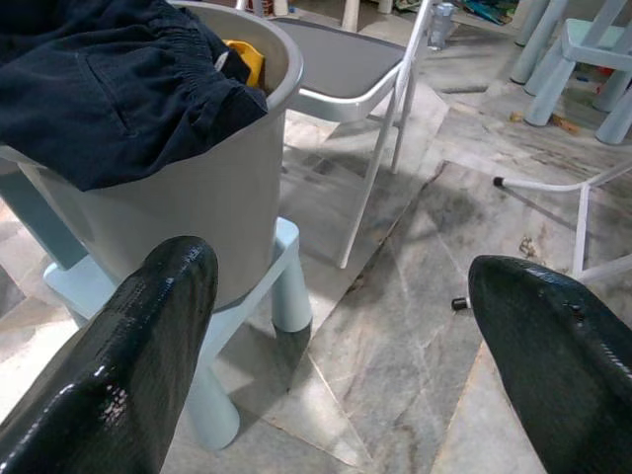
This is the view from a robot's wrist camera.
Point (608,21) lies at roughly 4.2 feet from the camera.
The camera sees point (461,189) at a depth of 4.0 feet.
Point (401,154) is at a depth of 4.3 feet.
Point (608,21) and point (377,238) sit about 3.5 feet from each other.
The 3D distance between point (461,189) and point (425,150) comes to 0.7 feet.
From the viewpoint of this photo, point (419,424) is 2.5 feet away.
Point (377,238) appears at a camera distance of 3.5 feet.
The range from the camera to point (425,150) is 4.4 feet.
